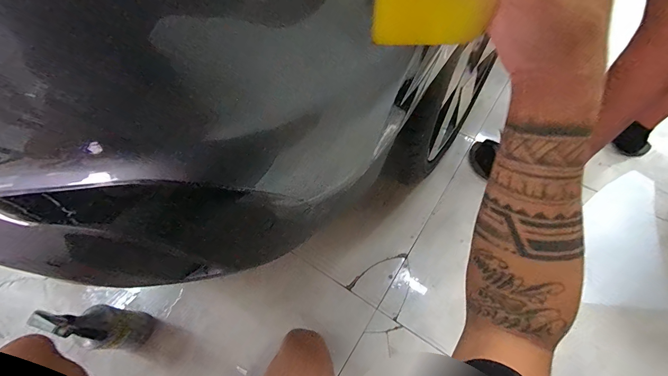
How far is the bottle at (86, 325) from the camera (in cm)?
71.3
